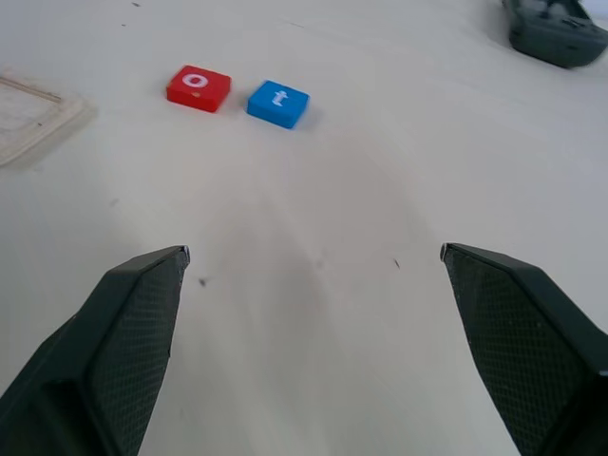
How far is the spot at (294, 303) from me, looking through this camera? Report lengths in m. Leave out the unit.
0.155
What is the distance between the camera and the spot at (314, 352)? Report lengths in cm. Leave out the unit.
14.1
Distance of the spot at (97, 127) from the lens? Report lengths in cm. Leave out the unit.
21.2
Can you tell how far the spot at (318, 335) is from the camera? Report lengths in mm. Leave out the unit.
146
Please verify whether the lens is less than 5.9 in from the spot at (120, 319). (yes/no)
yes
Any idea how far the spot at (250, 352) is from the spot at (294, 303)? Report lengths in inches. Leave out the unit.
1.1
